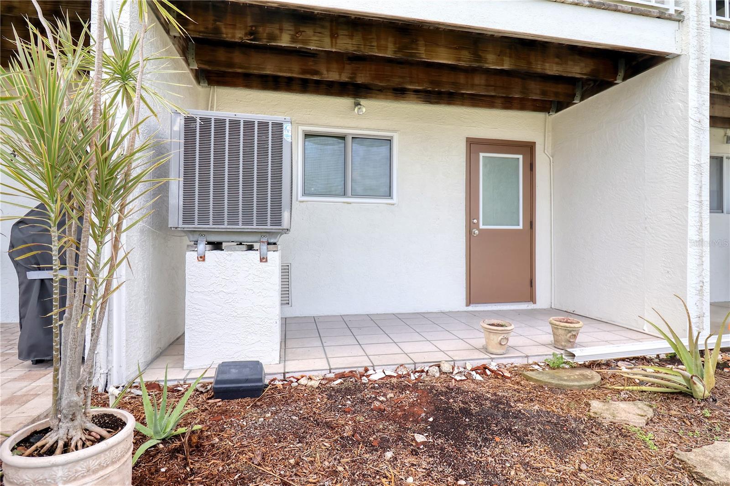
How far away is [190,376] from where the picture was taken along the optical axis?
7.38 ft

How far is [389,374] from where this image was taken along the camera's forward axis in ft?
7.77

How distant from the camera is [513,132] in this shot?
4434 mm

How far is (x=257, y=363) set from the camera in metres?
2.24

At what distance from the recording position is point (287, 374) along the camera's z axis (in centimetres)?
231

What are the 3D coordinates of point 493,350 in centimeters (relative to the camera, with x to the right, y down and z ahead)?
(102, 85, 267)

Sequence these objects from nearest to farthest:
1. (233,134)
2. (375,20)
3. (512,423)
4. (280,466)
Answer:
(280,466)
(512,423)
(233,134)
(375,20)

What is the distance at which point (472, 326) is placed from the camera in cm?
353

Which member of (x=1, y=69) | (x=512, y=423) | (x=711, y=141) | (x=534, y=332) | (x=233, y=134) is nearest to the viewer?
(x=1, y=69)

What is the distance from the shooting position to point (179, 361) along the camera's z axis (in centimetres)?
248

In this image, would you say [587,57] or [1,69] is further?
[587,57]

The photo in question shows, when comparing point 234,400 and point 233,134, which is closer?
point 234,400

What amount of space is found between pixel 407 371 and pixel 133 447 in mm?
1621

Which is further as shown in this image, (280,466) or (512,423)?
(512,423)

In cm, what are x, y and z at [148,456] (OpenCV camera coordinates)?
(-95, 93, 147)

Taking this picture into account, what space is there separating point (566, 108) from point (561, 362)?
10.8 feet

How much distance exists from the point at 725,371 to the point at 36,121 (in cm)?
423

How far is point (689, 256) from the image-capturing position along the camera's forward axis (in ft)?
9.48

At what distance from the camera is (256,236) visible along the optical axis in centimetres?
249

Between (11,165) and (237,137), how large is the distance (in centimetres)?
146

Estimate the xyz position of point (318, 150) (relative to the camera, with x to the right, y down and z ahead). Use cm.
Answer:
(-56, -110, 402)

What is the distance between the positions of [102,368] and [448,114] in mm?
4207

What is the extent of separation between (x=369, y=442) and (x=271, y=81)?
359cm
